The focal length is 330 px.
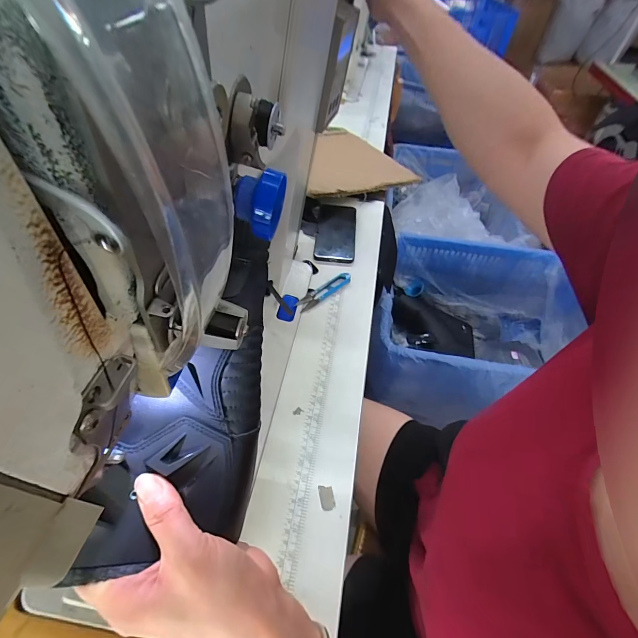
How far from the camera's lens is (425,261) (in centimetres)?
107.4

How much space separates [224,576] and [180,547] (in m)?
0.03

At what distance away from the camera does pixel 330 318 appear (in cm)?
54.5

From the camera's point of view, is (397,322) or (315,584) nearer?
(315,584)

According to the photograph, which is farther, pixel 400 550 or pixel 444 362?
pixel 444 362

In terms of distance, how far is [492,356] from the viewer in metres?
1.09

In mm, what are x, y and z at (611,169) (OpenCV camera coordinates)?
(242, -124, 273)

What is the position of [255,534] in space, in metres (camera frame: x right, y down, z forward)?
(-0.070, 0.235, 0.360)

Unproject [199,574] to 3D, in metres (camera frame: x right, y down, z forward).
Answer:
(-0.067, 0.143, 0.185)

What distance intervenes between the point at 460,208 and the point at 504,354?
1.639ft

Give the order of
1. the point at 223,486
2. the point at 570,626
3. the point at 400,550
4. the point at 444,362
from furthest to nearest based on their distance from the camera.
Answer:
the point at 444,362
the point at 400,550
the point at 223,486
the point at 570,626

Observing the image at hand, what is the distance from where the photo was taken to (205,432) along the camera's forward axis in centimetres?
22.7

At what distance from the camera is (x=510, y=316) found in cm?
117.8

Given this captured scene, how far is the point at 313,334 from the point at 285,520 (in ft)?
0.84

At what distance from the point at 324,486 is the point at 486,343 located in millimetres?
924

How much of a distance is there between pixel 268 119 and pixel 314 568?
403 mm

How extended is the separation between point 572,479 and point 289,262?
504 millimetres

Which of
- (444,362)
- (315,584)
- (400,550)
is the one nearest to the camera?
(315,584)

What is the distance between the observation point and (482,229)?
1.09 meters

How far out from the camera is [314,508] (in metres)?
0.38

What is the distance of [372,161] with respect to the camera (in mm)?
1016

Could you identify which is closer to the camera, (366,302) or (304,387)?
(304,387)

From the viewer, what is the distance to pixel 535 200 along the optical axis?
0.39 m
